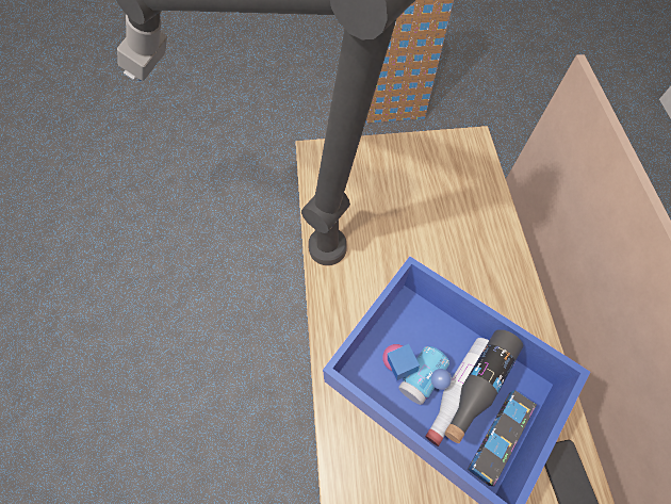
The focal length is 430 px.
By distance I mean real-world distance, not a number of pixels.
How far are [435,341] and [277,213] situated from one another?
1.126 m

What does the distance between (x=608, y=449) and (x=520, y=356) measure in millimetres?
423

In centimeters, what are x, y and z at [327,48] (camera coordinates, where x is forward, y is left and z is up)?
(239.6, 4.3, 112.3)

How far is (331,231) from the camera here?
93.8cm

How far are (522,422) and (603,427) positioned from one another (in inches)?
15.78

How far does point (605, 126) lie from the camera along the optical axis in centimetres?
98.2

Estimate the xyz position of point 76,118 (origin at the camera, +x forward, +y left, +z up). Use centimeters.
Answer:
(217.1, 130.0, 66.7)

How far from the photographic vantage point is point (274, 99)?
222.2 centimetres

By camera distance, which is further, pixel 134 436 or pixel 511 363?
pixel 134 436

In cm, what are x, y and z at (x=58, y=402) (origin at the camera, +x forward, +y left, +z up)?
(154.9, 99.5, -53.9)

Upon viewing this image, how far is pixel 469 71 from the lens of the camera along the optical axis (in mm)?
2305

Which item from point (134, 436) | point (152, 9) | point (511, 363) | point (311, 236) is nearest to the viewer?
point (152, 9)

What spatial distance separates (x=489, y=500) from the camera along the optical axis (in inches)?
28.19

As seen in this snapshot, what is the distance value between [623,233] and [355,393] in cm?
68.7

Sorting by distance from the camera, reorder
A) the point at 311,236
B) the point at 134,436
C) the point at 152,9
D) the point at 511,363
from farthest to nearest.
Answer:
the point at 134,436 > the point at 311,236 > the point at 511,363 > the point at 152,9

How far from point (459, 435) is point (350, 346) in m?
0.250

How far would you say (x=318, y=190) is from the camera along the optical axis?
803mm

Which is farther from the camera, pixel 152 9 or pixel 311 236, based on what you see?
pixel 311 236

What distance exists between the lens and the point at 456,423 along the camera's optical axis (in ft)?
2.509

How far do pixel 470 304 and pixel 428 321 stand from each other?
125mm

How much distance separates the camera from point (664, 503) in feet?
2.956

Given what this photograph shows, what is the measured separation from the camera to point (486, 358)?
32.33 inches

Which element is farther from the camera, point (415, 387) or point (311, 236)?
point (311, 236)
